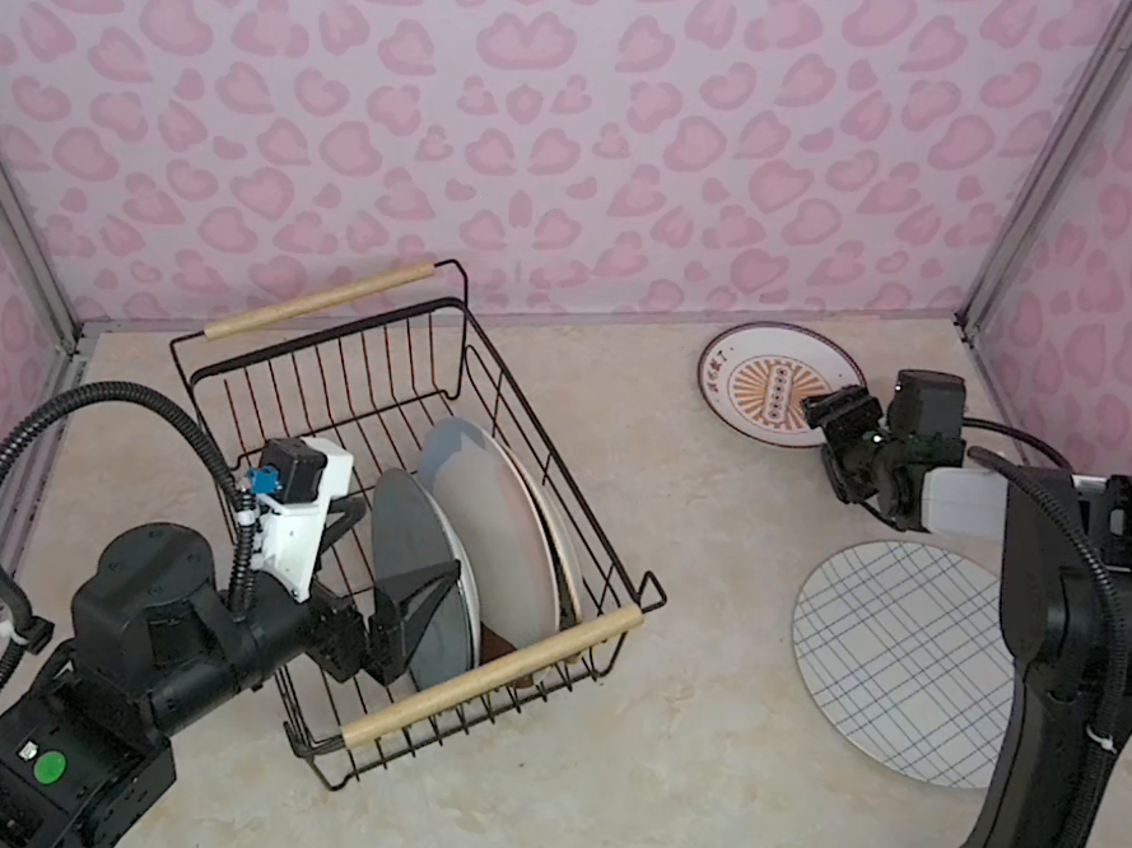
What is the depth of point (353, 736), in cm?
69.3
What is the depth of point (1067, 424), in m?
1.097
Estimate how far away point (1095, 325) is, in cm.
104.5
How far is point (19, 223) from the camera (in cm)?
111.7
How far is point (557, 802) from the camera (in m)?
0.851
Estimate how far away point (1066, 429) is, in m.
1.106
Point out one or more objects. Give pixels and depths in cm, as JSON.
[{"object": "pastel abstract pattern plate", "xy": [506, 508], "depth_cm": 80.7}, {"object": "white star cartoon plate", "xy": [551, 536], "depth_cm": 78.5}]
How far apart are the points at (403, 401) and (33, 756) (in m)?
0.679
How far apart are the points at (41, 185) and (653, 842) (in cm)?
95.1
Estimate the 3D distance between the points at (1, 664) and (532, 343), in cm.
78.9
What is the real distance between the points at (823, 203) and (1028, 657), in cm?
68.1
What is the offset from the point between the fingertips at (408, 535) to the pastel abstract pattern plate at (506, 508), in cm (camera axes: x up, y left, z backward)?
0.1, -7.3, -15.4
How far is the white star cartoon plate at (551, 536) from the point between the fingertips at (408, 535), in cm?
17.3
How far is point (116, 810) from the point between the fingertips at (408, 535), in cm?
25.0
